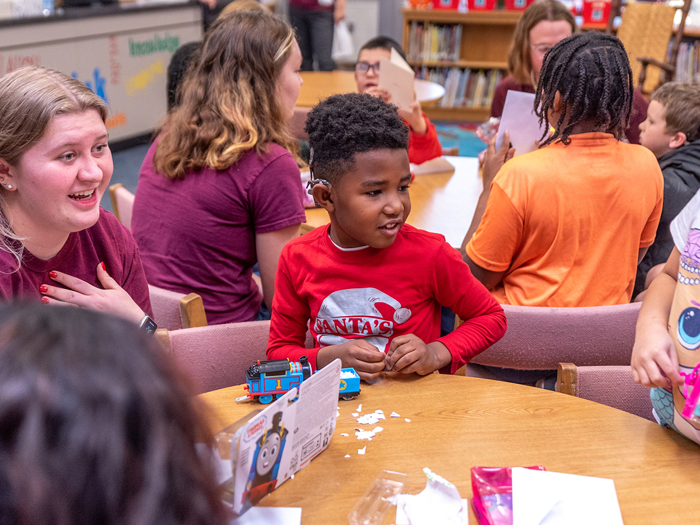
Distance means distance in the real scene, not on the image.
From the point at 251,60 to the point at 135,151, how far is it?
3981mm

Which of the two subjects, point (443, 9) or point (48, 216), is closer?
point (48, 216)

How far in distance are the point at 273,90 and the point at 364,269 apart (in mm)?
864

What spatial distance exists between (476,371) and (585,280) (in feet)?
1.20

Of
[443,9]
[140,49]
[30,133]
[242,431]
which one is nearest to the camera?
[242,431]

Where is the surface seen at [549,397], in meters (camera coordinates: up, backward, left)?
(-0.25, -1.28, -0.36)

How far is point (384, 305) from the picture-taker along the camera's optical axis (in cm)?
144

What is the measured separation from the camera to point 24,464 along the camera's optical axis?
0.44m

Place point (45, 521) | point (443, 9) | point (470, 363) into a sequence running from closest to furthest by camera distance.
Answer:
point (45, 521) < point (470, 363) < point (443, 9)

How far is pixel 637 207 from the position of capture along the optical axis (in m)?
1.75

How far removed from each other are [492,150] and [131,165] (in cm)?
375

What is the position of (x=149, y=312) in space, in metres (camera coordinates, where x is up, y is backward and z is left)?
(-0.12, -1.64, 0.48)

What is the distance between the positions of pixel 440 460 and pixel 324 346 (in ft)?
1.39

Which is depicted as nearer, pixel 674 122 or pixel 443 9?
pixel 674 122

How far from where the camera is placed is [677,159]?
2.18 meters

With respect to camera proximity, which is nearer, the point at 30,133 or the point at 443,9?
the point at 30,133

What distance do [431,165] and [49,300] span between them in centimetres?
187

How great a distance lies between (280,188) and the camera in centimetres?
193

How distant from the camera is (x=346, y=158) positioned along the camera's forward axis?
1.44 m

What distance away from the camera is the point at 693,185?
2.10 meters

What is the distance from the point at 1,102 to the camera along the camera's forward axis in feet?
4.17

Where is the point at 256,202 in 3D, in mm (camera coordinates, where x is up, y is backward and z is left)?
(170, -1938, 262)

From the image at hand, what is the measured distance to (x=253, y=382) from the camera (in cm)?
123
